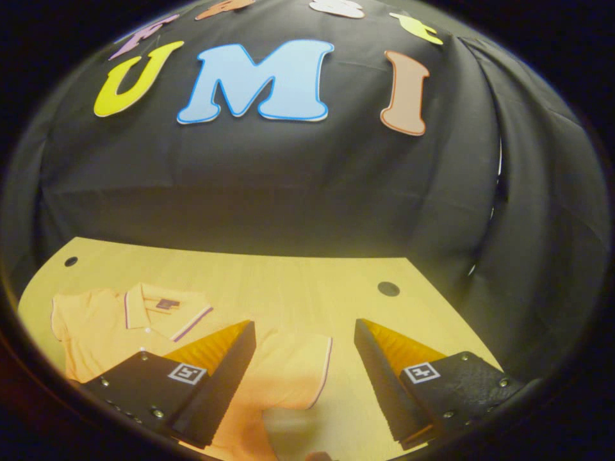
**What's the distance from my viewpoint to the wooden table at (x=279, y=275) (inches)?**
16.8 inches or so.

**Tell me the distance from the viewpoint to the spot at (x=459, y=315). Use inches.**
It's about 12.6 inches away.

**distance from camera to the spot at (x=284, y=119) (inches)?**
Estimated at 15.1 inches.

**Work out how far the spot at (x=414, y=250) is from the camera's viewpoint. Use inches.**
It's roughly 22.0 inches from the lens.

